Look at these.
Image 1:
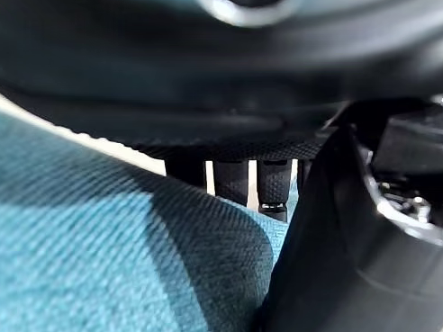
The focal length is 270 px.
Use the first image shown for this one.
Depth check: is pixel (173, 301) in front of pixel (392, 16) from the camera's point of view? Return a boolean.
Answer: false
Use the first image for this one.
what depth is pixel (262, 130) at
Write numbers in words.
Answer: seven centimetres
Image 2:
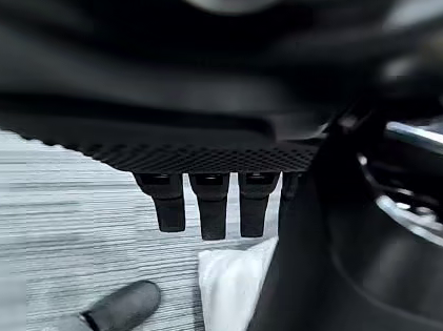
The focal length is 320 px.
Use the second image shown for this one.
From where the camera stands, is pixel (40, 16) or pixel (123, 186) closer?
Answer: pixel (40, 16)
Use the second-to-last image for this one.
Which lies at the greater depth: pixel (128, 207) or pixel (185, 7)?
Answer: pixel (128, 207)
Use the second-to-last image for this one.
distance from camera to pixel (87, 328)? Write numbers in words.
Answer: six centimetres
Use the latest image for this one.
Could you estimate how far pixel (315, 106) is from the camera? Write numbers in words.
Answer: six centimetres
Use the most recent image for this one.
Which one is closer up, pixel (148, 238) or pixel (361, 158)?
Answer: pixel (361, 158)
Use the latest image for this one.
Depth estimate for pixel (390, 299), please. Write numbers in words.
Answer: five centimetres
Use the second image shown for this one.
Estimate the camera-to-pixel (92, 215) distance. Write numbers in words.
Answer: sixty-two centimetres
